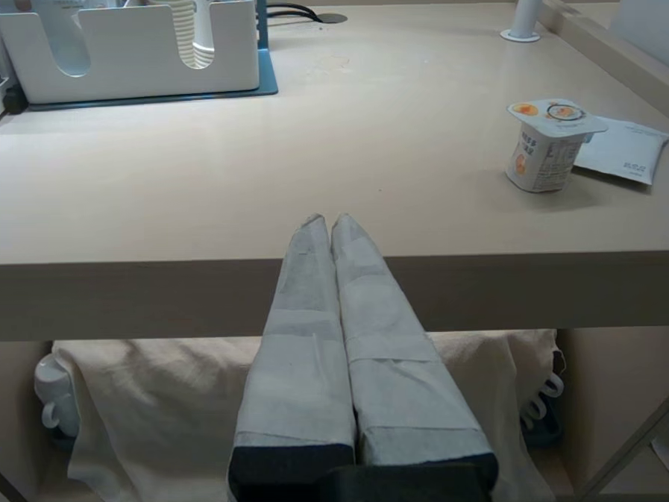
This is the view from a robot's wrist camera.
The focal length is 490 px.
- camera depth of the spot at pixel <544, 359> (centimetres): 70
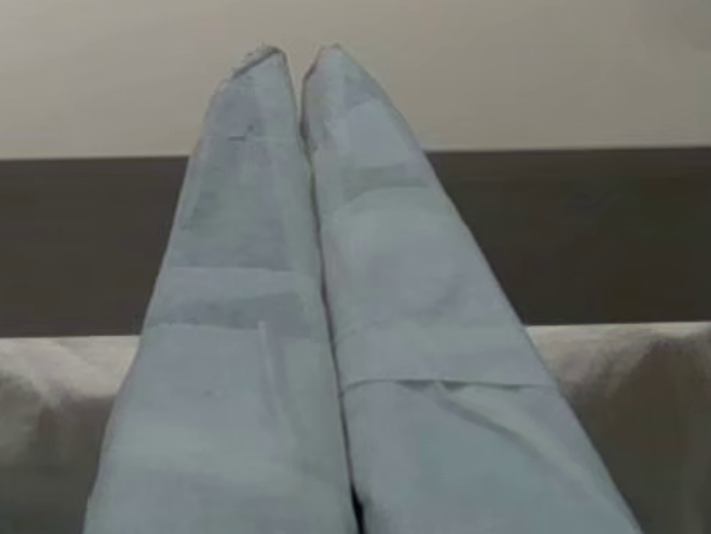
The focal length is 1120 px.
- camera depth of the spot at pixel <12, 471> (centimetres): 68
